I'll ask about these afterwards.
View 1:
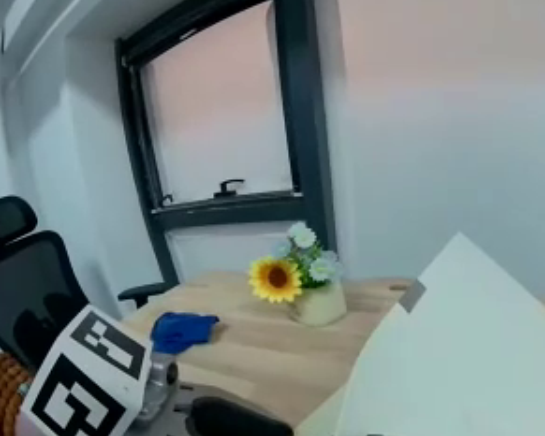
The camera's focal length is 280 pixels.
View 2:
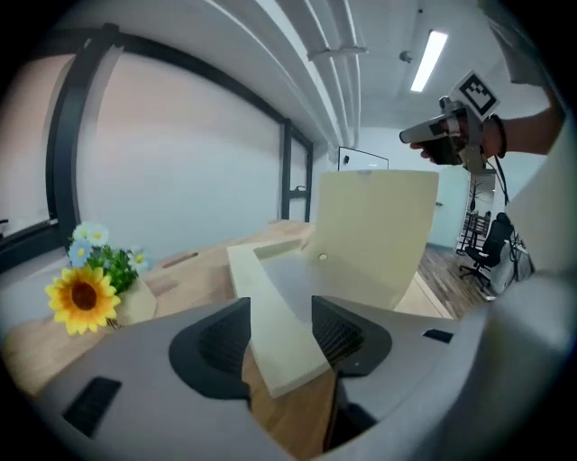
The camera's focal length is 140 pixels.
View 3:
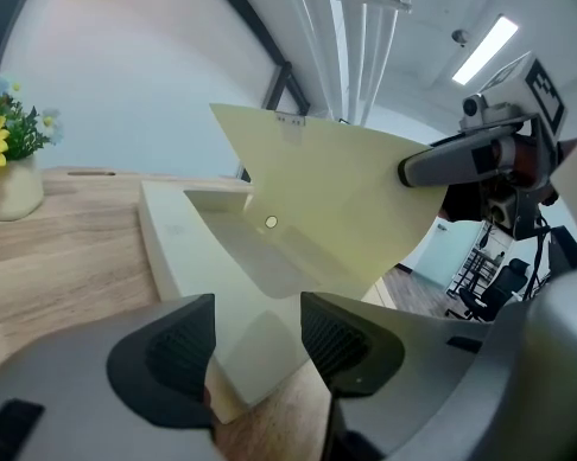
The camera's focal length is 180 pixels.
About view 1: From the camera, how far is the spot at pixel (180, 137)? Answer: 1.295 m
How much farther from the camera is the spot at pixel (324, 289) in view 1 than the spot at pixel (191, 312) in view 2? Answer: 0.422 m
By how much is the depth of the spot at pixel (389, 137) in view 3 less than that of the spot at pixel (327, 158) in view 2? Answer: 1.870 m
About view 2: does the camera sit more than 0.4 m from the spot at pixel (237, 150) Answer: Yes
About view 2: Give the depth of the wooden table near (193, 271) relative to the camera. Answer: 0.316 m
